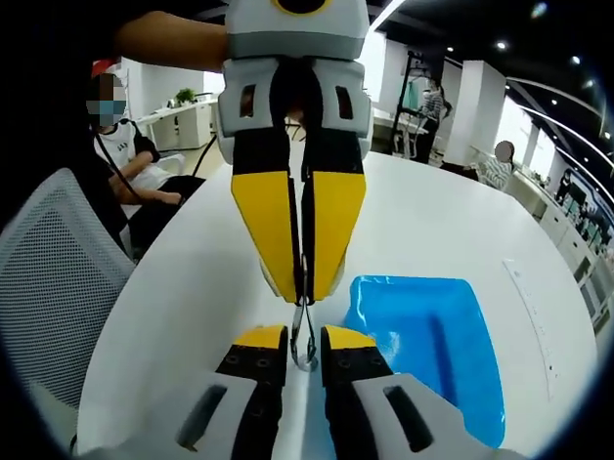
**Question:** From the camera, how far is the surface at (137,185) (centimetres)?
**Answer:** around 58.3 cm

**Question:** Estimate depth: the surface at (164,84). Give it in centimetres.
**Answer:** around 257.6 cm

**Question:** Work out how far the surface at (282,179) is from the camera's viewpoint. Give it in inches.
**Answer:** around 2.8 in

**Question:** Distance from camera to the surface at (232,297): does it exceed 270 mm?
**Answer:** no

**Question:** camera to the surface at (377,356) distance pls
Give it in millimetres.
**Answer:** around 71 mm

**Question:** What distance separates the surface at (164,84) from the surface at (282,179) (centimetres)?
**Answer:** around 475.0 cm

